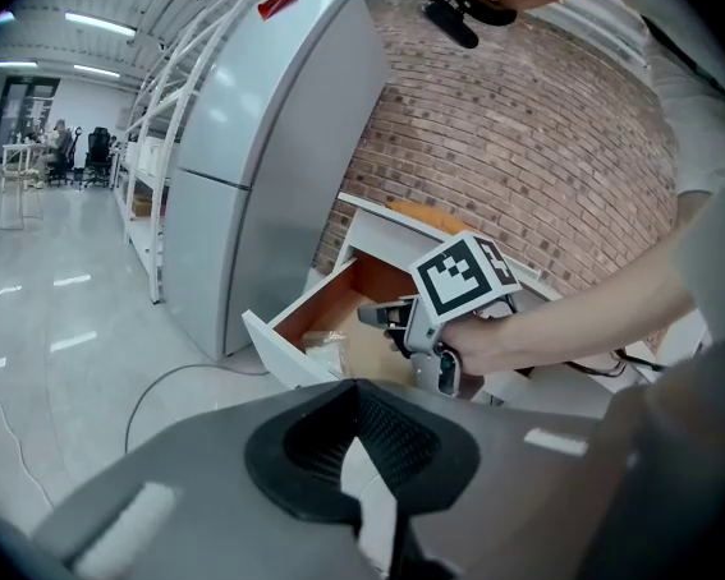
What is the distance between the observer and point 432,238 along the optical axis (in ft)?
1.08

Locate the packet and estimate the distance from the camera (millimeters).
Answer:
(325, 344), 386 millimeters

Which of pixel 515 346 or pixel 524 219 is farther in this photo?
pixel 524 219

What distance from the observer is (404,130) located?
0.77 m

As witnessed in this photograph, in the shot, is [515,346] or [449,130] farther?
[449,130]

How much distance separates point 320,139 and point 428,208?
0.47 m

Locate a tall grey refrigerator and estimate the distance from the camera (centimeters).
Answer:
(270, 153), 44.3 centimeters

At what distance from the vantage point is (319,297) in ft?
1.20

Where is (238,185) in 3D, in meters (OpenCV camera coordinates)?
(-0.317, -0.269, 0.408)

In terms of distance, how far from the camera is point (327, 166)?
706 mm

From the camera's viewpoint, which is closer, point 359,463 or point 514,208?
point 359,463

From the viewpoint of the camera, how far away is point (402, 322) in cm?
22.8

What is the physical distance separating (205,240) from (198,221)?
73 millimetres

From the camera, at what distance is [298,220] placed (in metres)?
0.73

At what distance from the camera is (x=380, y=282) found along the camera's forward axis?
0.47m

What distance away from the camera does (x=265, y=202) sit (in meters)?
0.53

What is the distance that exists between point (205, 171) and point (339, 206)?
637 millimetres

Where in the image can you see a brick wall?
[540,129]

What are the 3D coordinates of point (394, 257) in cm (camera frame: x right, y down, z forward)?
(6.3, -6.4, 37.4)

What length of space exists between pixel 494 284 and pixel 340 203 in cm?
95.4
